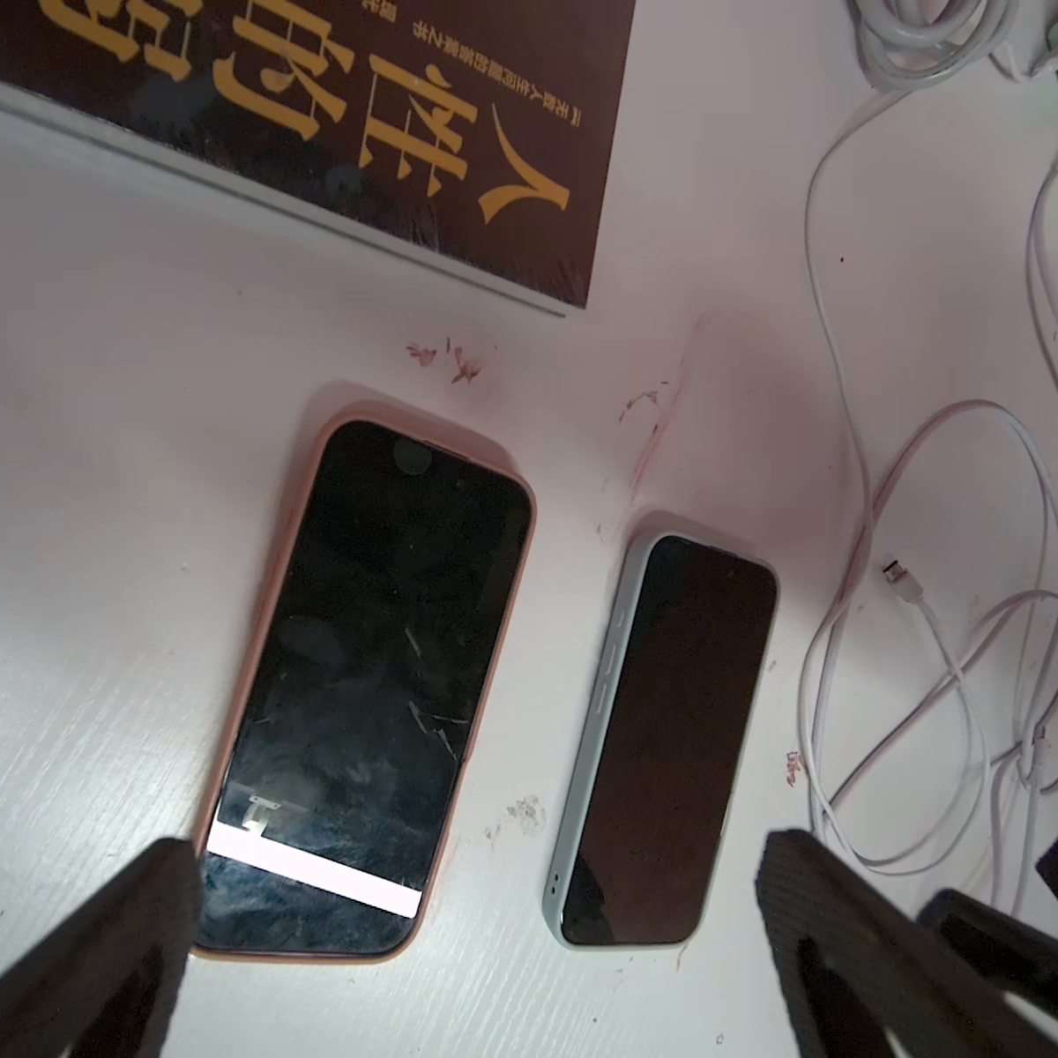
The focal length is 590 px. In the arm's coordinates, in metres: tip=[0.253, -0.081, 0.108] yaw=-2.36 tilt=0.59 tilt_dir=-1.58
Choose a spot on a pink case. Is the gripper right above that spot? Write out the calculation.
Pink case: pixel (373, 687)
Going straight down, the gripper lands at: (347, 683)
Gap right in the image: about 0.008 m
Gap up in the image: about -0.002 m
Image right, in the arm's axes = (cos(yaw), sin(yaw)) = (cos(-2.36), sin(-2.36)) = (-0.710, -0.704)
Image up, in the arm's axes = (-sin(yaw), cos(yaw)) = (0.704, -0.710)
Move = gap right * image right + gap up * image up = 0.008 * (-0.710, -0.704) + (-0.002) * (0.704, -0.710) = (-0.007, -0.004) m
Goal = tip + move = (0.253, -0.081) + (-0.007, -0.004) = (0.246, -0.085) m
Distance to move = sqrt((-0.007)^2 + (-0.004)^2) = 0.008 m
Lined up (within 0.02 m)? 0.008 < 0.02, so yes
